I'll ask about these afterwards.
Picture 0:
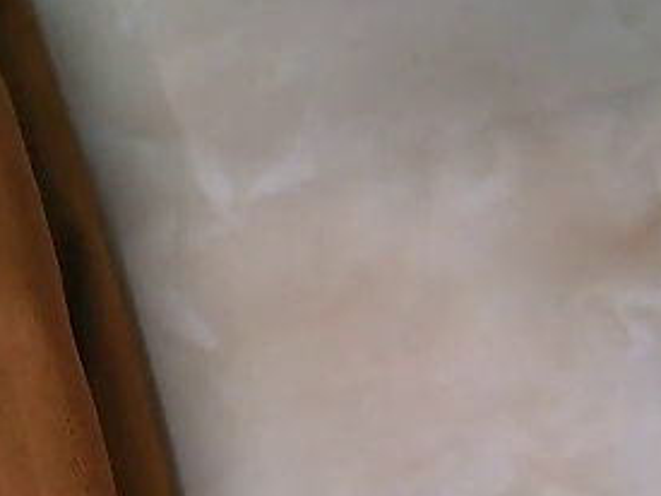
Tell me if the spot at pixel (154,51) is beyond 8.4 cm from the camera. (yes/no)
yes
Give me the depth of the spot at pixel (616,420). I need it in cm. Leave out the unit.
14.3
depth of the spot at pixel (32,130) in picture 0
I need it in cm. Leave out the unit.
18.0
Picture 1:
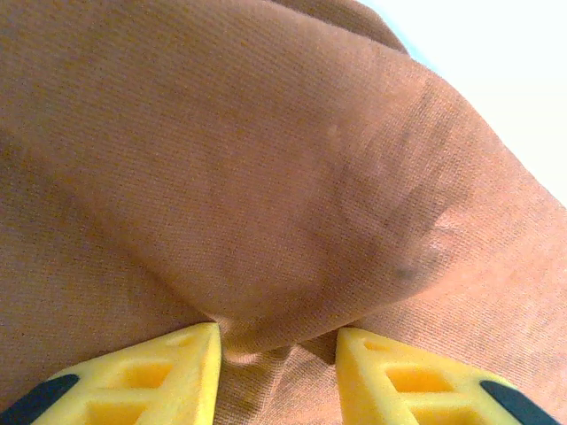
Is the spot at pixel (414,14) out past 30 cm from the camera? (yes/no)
no
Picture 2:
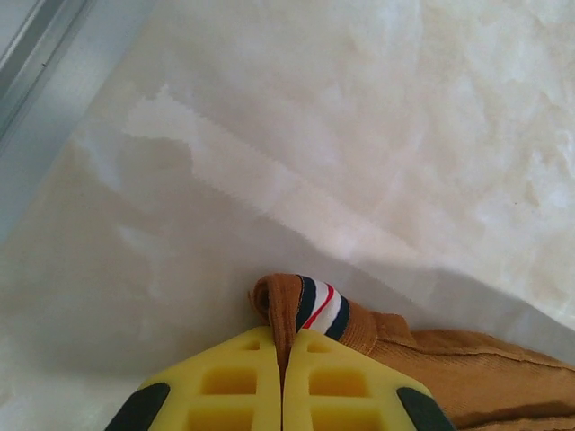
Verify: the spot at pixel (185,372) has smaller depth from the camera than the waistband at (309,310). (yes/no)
yes
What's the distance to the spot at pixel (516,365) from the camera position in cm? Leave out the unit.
13.9
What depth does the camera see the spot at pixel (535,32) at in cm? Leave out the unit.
13.3
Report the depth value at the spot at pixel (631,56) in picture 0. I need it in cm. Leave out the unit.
14.0
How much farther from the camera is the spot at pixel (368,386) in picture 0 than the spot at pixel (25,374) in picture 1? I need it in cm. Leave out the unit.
8.9
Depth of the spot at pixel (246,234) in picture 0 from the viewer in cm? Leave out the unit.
17.3
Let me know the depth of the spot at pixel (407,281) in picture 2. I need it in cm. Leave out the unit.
12.1
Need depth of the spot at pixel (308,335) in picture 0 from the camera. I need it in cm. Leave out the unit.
16.9
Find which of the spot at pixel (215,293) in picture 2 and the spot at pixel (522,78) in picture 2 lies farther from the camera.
spot at pixel (522,78) in picture 2
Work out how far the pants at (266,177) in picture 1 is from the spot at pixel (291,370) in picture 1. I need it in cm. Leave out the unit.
5.2
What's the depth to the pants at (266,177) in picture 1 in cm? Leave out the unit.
8.2
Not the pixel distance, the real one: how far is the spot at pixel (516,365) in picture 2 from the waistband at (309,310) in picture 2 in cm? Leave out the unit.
10.1
